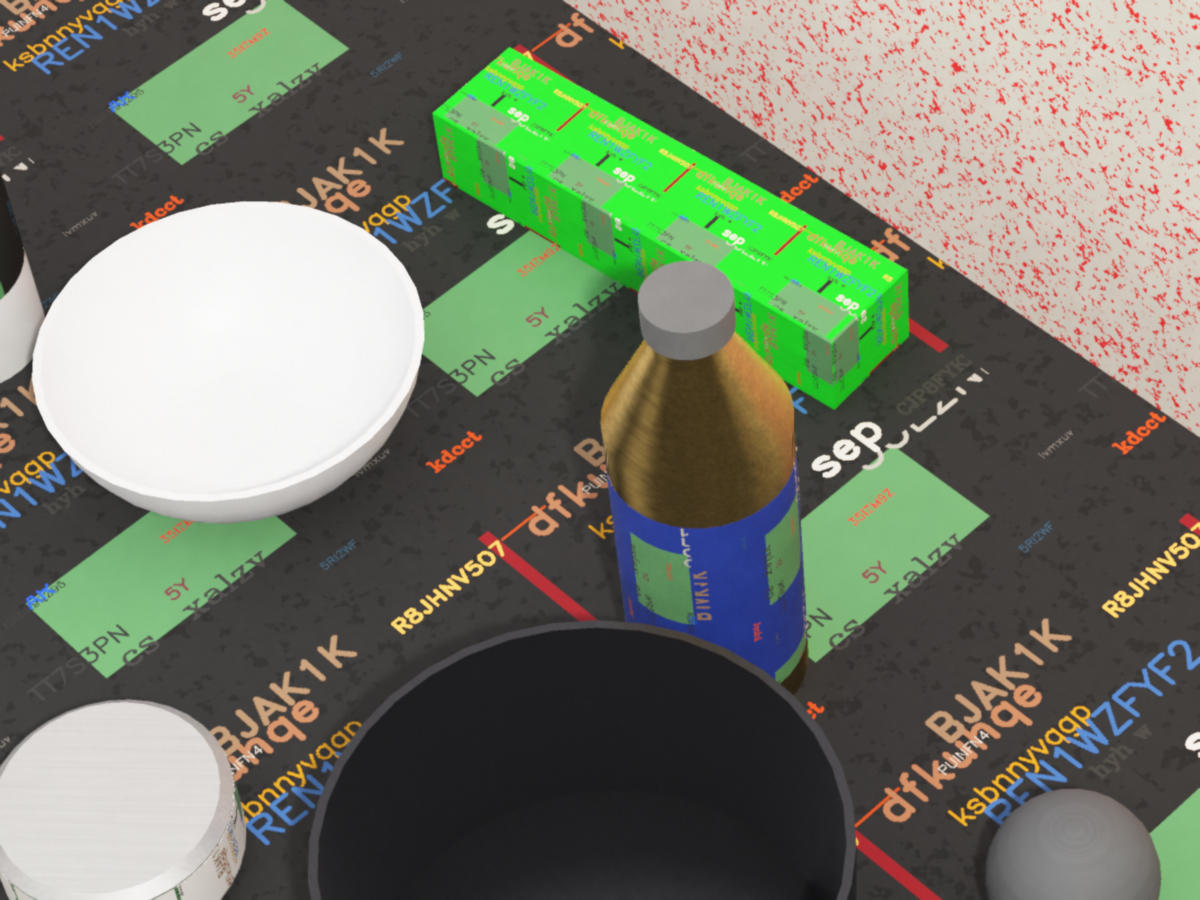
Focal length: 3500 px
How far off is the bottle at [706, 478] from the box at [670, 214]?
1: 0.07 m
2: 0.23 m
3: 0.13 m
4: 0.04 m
2: 0.23 m
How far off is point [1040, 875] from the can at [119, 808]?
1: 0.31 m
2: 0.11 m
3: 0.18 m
1: 0.31 m
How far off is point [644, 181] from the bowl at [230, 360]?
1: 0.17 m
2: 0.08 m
1: 0.17 m
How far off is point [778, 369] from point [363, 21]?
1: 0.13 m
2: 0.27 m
2: 0.27 m
